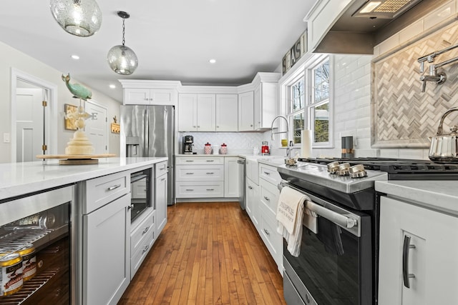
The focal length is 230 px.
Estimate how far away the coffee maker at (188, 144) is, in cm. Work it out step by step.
Endpoints: (188, 135), (188, 154)
Actual size ≈ 39.1 cm
Size in the image = 154 − 135 = 19 px
Depth = focal length × actual size ÷ size in the image = 230 × 39.1 ÷ 19 = 473.3 cm
